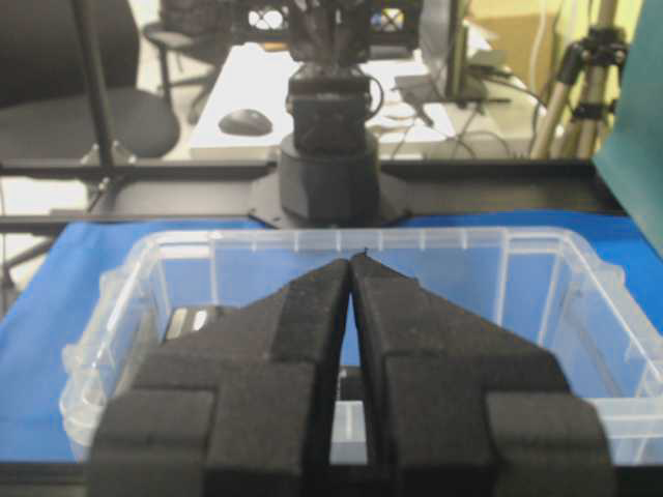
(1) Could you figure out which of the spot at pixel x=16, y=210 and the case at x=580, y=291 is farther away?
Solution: The spot at pixel x=16, y=210.
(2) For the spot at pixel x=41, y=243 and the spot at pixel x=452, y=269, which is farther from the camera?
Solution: The spot at pixel x=41, y=243.
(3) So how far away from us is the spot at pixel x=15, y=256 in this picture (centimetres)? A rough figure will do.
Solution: 81 centimetres.
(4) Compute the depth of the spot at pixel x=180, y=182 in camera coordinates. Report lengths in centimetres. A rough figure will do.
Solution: 92 centimetres.
